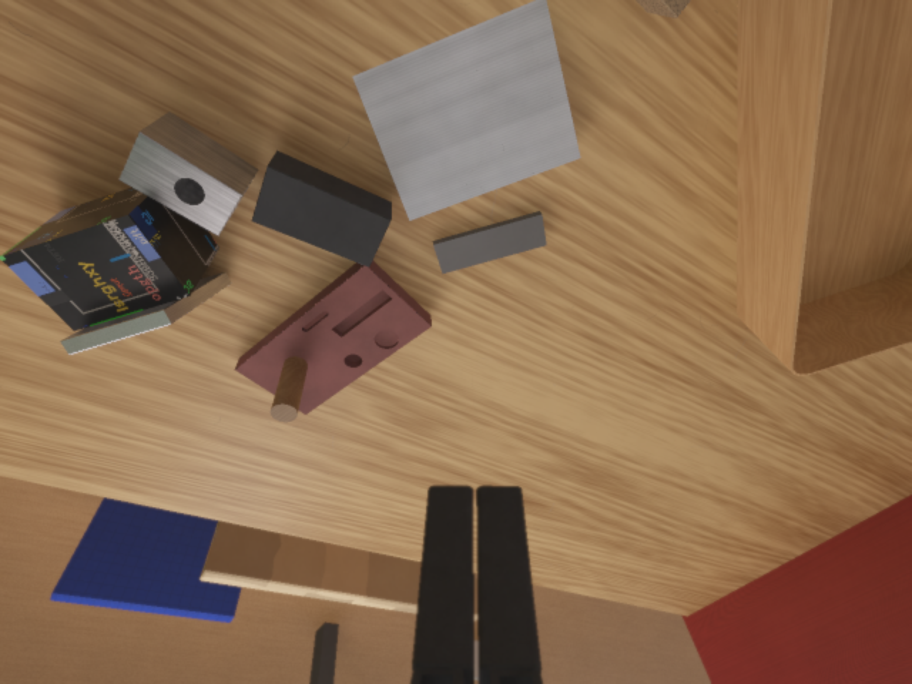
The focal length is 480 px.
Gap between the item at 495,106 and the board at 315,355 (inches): 2.1 inches
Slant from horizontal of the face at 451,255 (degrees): 0 deg
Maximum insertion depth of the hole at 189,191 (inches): 1.0 inches
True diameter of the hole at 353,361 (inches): 0.7 inches
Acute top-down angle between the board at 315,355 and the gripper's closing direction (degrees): 36 deg
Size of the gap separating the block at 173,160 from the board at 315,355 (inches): 3.7 inches
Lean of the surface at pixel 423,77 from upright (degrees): 78 deg
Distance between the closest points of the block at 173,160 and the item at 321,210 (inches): 0.3 inches
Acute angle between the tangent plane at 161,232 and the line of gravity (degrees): 0 deg
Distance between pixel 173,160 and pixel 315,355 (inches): 7.8 inches
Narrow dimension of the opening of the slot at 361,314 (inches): 0.5 inches
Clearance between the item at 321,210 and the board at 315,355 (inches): 0.3 inches
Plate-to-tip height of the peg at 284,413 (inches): 2.4 inches
